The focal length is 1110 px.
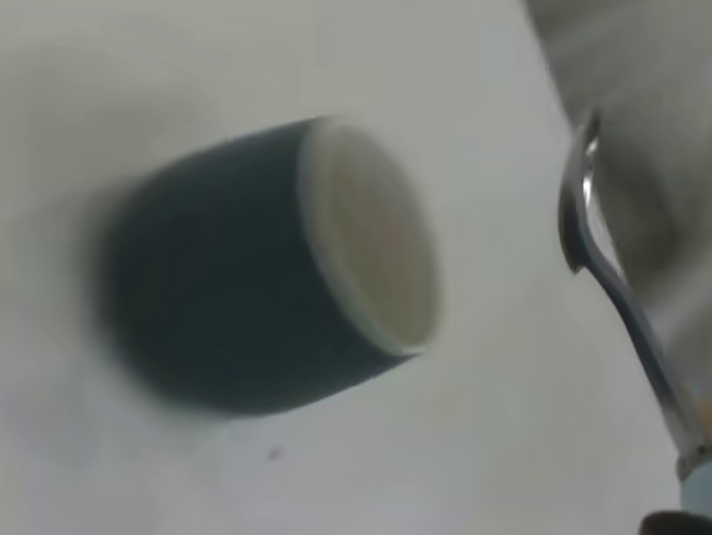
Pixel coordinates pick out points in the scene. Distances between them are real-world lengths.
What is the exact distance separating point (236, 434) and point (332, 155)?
0.121 m

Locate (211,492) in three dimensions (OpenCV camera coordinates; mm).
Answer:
(-51, 80, 389)

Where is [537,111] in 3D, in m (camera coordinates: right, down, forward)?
(0.129, -0.111, 0.808)

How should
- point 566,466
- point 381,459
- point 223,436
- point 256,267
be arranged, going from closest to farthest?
point 256,267 < point 223,436 < point 381,459 < point 566,466

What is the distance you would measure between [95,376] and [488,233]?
36.2 cm

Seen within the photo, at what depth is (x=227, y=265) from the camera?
13.84 inches

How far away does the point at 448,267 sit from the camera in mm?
613

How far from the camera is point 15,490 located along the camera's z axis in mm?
317

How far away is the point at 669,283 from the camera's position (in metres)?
0.979

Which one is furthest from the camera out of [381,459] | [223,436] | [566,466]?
[566,466]

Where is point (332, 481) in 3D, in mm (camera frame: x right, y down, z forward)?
(-10, 89, 455)

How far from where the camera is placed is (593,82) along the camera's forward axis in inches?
40.18

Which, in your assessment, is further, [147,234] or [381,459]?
[381,459]

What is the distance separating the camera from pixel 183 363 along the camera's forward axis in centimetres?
37.2

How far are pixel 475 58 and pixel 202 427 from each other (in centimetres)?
41.2

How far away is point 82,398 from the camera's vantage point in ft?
1.145

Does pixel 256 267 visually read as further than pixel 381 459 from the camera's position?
No

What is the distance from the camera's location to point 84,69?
398 millimetres

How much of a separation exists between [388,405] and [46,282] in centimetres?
20.7

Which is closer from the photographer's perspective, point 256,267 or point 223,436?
point 256,267

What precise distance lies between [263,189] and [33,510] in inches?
4.69

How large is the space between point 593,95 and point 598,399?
0.353 metres

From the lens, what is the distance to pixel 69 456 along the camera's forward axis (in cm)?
33.8
